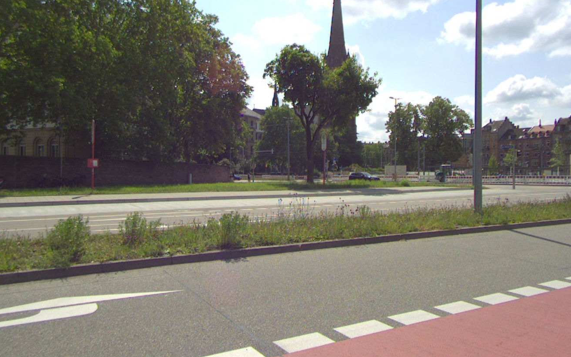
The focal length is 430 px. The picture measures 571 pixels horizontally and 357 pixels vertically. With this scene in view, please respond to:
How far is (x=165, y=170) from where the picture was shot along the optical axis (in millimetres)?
43854

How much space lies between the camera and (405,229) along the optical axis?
9412 millimetres

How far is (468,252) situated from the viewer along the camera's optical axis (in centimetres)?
781

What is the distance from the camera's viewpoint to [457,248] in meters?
8.09

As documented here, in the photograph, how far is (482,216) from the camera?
11.5m

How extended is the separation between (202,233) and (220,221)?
940 mm

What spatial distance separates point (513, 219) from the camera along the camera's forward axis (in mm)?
11742

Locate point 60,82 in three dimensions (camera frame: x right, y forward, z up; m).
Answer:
(-13.79, 24.96, 5.66)

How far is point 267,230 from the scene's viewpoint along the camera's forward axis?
319 inches

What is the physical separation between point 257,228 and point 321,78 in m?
27.5

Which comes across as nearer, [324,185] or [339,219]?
[339,219]

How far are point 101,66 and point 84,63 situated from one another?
2.96m

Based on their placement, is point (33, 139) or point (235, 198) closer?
point (235, 198)

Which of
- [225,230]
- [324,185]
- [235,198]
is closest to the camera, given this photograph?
[225,230]

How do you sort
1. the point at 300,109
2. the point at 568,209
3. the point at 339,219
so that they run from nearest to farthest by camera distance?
the point at 339,219 → the point at 568,209 → the point at 300,109

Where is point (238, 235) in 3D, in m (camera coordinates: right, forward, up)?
(-0.85, 7.52, -0.97)

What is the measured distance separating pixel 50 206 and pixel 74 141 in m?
35.8

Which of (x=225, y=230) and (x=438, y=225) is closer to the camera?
(x=225, y=230)

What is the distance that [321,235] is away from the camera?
26.9 feet

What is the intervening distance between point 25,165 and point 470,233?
98.9 ft

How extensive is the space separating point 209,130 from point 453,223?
35200mm

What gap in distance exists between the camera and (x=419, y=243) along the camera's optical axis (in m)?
8.39

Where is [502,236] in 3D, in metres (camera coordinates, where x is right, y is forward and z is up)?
(4.48, 9.55, -1.15)
